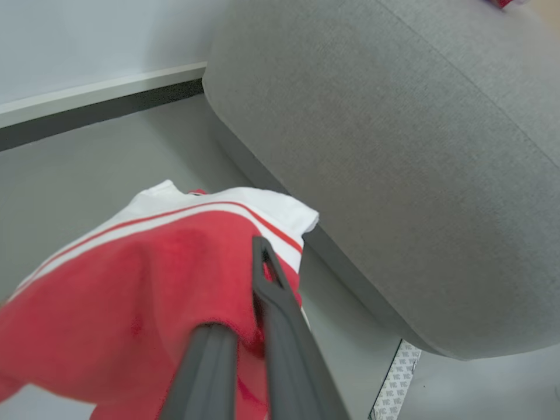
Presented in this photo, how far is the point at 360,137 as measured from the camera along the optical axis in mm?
318

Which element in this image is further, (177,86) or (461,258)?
(177,86)

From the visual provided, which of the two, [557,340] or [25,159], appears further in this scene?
[25,159]

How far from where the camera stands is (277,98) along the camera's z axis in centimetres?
35.4

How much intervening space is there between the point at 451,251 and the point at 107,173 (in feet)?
1.524

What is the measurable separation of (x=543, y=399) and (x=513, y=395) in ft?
0.345

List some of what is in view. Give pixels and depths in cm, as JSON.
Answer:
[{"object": "pale skirting", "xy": [32, 107], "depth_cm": 33.7}]

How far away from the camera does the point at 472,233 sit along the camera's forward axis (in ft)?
0.980

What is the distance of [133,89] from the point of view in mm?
448

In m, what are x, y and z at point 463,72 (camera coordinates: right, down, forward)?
(0.163, -0.123, 0.276)

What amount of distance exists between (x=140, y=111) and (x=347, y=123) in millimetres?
388

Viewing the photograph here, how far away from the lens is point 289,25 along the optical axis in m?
0.316

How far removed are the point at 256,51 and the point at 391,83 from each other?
16.1cm

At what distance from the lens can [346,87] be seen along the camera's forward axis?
1.006ft

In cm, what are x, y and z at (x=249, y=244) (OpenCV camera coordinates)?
(-1.1, 1.2, 9.7)

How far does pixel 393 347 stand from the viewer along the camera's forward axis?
1.633 feet

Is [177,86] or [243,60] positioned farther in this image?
[177,86]

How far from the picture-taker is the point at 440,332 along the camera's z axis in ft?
1.222
